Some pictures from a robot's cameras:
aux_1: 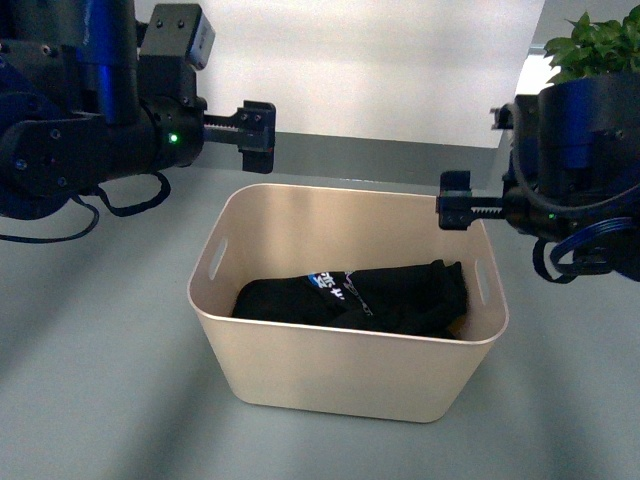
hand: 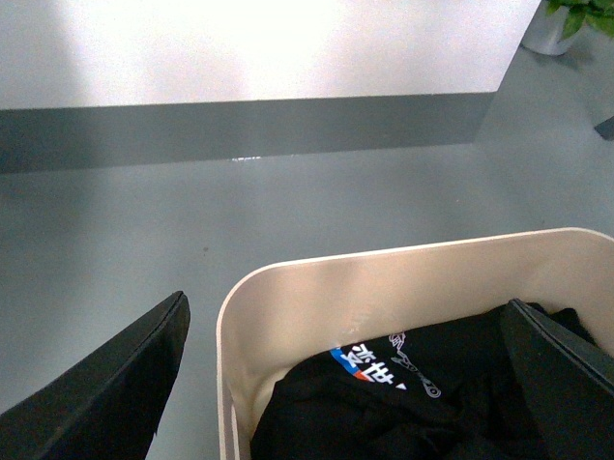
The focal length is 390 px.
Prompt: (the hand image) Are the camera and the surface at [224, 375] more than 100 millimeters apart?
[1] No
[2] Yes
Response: 2

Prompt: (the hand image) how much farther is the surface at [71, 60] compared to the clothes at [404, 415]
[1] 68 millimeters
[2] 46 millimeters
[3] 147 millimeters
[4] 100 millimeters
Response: 3

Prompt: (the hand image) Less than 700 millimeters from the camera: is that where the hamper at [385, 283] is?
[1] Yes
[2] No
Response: 1

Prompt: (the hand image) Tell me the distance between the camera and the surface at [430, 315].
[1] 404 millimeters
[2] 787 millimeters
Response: 1

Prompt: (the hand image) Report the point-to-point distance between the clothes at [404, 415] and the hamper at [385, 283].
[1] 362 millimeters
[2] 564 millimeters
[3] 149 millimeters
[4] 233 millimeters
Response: 3

